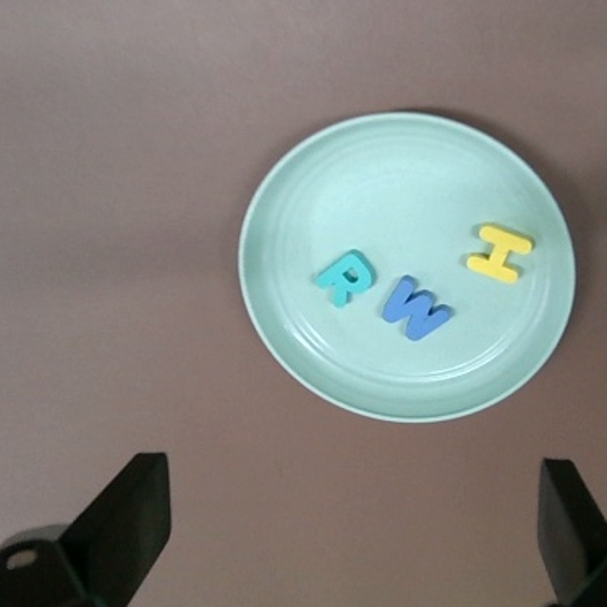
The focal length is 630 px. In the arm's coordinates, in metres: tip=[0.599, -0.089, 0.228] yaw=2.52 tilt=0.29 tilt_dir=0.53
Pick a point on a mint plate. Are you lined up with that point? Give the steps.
Mint plate: pixel (360, 182)
Spot straight below the gripper: (422, 224)
Error right in the image ≈ -0.036 m
Error up in the image ≈ 0.027 m
Image right, in the arm's axes = (cos(yaw), sin(yaw)) = (cos(2.52), sin(2.52)) = (-0.813, 0.582)
Image up, in the arm's axes = (-sin(yaw), cos(yaw)) = (-0.582, -0.813)
Move = error right × image right + error up × image up = -0.036 × (-0.813, 0.582) + 0.027 × (-0.582, -0.813) = (0.014, -0.043) m
Target = tip + move = (0.599, -0.089) + (0.014, -0.043) = (0.613, -0.132) m
Distance to move = √(0.014² + (-0.043)²) = 0.045 m
Lined up (within 0.02 m)? 0.045 ≥ 0.02, so no
